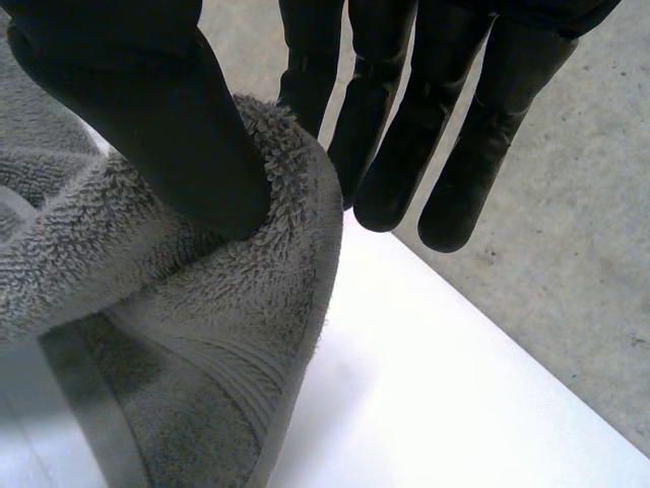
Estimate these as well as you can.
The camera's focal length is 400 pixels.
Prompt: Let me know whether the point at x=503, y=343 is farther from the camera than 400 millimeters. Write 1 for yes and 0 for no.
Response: 1

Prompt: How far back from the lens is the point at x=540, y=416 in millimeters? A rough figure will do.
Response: About 467 millimeters

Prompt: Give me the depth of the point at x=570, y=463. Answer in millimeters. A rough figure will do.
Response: About 429 millimeters

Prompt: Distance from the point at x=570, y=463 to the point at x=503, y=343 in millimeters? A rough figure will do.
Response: About 160 millimeters

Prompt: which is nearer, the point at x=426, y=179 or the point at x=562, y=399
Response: The point at x=562, y=399

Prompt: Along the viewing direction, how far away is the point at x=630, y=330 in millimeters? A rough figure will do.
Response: About 504 millimeters

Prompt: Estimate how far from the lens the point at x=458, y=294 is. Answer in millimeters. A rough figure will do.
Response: About 594 millimeters

